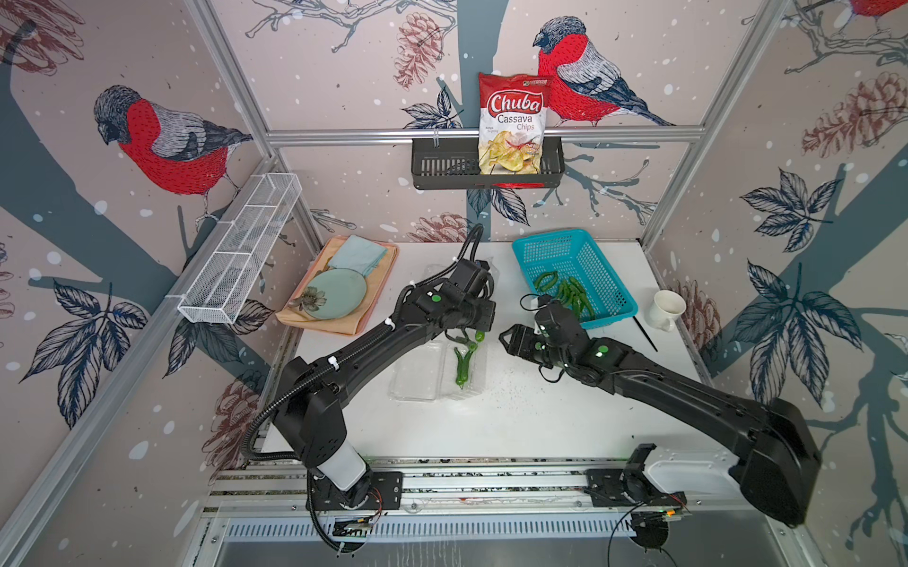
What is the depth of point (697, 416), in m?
0.46
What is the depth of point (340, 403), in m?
0.44
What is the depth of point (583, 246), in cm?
112.3
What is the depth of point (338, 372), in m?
0.46
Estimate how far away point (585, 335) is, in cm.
61.4
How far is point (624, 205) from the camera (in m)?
1.16
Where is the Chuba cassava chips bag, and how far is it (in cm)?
(511, 140), 87.3 cm
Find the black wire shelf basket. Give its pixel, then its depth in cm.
(436, 166), 94.9 cm
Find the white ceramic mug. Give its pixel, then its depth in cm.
(667, 305), 96.4 cm
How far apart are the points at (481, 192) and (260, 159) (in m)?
0.64
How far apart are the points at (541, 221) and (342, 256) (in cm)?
70.1
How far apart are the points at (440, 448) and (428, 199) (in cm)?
73.9
